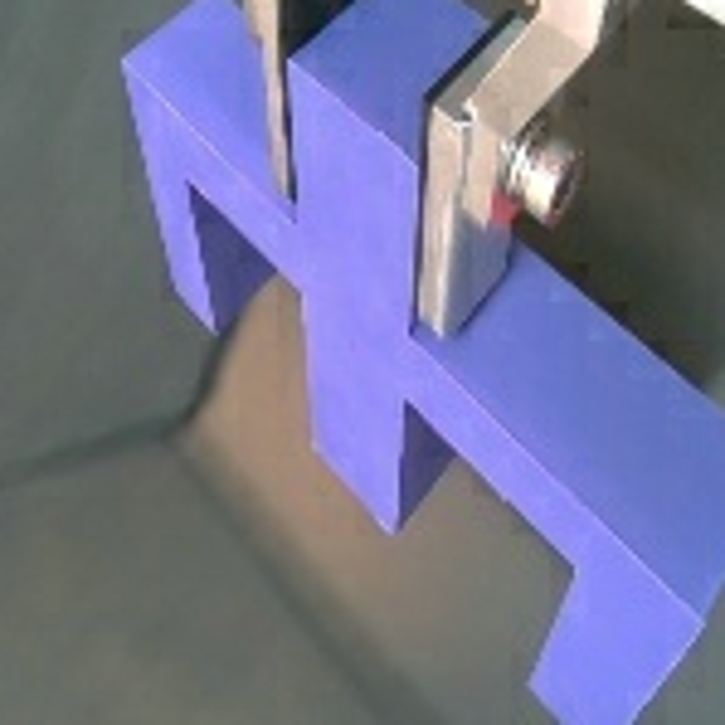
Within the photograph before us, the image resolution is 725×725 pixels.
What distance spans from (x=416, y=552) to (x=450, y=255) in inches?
13.97

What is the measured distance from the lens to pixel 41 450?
543mm

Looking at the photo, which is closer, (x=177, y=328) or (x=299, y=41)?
(x=299, y=41)

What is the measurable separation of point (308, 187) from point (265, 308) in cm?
37.5

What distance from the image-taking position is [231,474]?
0.538 meters

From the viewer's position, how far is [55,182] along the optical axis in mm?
471

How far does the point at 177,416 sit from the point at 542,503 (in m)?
0.444

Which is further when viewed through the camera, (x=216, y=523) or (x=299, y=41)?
(x=216, y=523)

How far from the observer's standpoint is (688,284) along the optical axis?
15.08 inches

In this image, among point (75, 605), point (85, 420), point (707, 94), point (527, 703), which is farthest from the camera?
point (85, 420)

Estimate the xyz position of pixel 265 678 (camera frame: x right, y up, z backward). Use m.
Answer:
(-0.063, -0.152, -0.482)

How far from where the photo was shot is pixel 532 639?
0.429 m

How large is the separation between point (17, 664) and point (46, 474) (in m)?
0.107

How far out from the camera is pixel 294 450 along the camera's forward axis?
509mm

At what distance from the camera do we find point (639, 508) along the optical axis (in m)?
0.131

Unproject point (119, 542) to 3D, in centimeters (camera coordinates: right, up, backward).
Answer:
(-17.0, -9.5, -52.4)

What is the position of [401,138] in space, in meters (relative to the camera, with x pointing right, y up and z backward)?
(0.006, 0.027, -0.124)

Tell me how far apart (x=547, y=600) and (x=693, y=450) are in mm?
305

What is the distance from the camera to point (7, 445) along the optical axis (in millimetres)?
537

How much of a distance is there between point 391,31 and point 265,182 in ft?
0.130

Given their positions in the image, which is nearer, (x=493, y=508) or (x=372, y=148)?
(x=372, y=148)

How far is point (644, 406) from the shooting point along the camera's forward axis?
0.457ft

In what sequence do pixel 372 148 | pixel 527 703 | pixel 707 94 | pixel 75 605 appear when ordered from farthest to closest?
pixel 75 605, pixel 527 703, pixel 707 94, pixel 372 148
